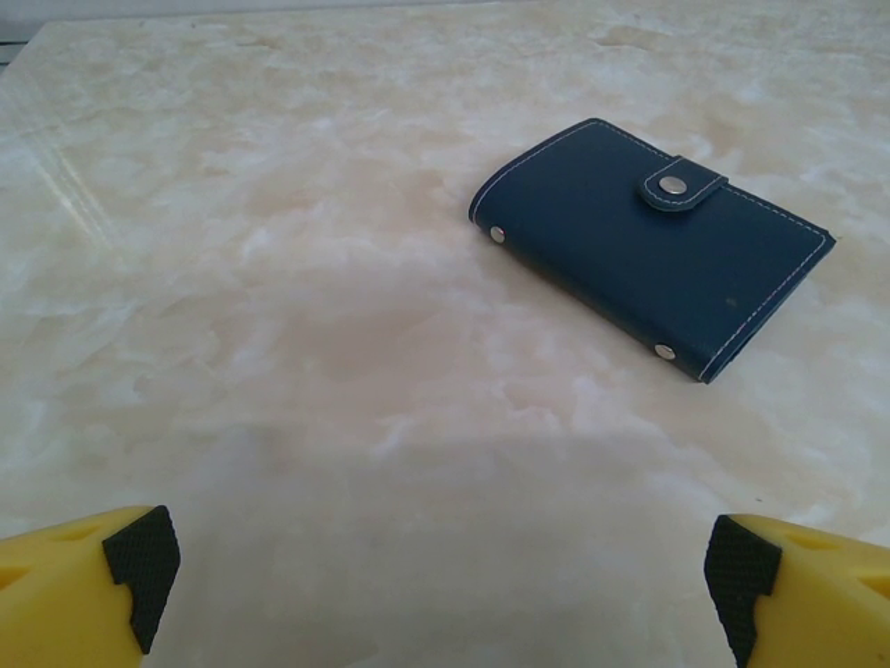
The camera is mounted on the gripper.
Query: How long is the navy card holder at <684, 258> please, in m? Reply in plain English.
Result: At its longest, the navy card holder at <684, 258> measures roughly 0.108m.
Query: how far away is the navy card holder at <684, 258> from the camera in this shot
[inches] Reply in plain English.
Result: The navy card holder at <684, 258> appears at a camera distance of 7.3in.
